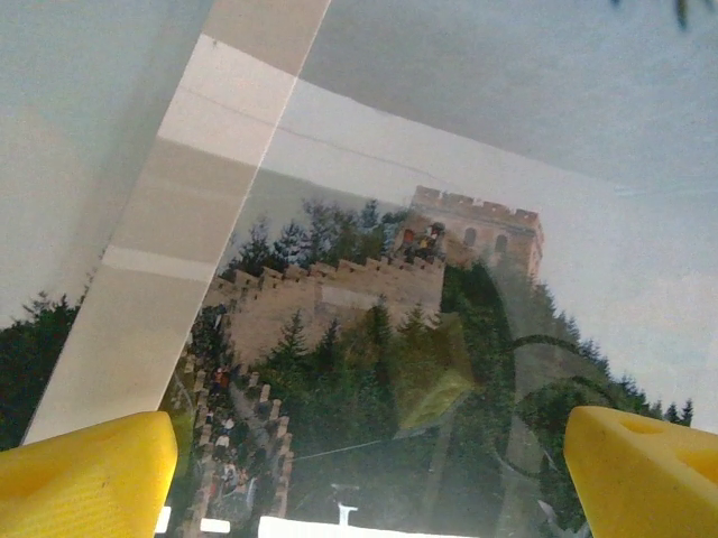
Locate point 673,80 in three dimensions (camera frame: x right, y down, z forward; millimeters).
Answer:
(96, -59, 134)

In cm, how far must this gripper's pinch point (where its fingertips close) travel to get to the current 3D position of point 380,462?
3.3

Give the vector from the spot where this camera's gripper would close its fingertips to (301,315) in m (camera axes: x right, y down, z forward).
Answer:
(-0.018, -0.022, 0.020)

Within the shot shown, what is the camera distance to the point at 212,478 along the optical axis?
0.112 m

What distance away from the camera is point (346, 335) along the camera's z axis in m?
0.117

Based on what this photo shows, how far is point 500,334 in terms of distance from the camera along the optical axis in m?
0.126

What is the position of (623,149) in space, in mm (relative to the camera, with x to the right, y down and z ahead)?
(79, -36, 131)

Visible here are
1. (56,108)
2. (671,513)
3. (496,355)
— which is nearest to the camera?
(671,513)

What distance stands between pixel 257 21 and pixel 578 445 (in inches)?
4.79

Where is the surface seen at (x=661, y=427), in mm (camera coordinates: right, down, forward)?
(54, 28, 78)

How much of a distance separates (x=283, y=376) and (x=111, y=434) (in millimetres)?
43

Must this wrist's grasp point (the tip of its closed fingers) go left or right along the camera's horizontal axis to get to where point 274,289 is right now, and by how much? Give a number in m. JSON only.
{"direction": "left", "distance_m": 0.024}

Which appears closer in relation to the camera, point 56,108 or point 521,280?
point 56,108

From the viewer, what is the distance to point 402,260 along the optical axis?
0.389ft

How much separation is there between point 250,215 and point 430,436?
78 mm

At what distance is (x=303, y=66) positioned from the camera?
0.361 ft

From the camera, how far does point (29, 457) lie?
7.2cm

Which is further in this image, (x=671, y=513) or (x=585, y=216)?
(x=585, y=216)

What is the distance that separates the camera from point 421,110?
4.61 inches

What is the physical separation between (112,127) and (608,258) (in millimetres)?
141

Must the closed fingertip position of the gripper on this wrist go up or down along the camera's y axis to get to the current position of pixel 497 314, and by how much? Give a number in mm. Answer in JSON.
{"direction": "up", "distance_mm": 21}

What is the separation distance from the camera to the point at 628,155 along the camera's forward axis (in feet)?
0.433

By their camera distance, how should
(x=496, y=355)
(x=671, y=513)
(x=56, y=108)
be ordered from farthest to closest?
(x=496, y=355) → (x=56, y=108) → (x=671, y=513)

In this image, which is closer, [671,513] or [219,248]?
[671,513]

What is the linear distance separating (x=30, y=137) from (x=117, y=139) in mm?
18

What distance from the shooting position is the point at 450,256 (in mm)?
121

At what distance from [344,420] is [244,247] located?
0.054 m
